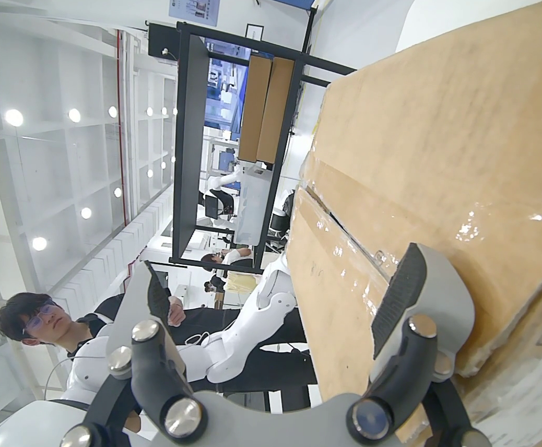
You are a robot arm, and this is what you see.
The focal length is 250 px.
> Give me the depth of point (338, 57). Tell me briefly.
Point (338, 57) sits 216.2 cm from the camera.
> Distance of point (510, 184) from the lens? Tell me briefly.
From the viewpoint of this photo, point (510, 184) is 7.6 cm away.
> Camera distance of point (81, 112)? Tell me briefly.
From the viewpoint of this photo, point (81, 112) is 436.1 cm away.
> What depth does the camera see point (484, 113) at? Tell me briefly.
From where the picture was taken, point (484, 113) is about 9.0 cm away.
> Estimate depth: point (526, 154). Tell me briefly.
From the lens, point (526, 154) is about 7.2 cm away.
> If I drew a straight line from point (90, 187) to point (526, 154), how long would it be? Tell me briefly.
The distance separating point (90, 187) and point (526, 154) is roughly 558.7 cm.
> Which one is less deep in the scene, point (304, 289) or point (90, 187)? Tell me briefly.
Comparing point (304, 289) and point (90, 187), the smaller distance from the camera belongs to point (304, 289).
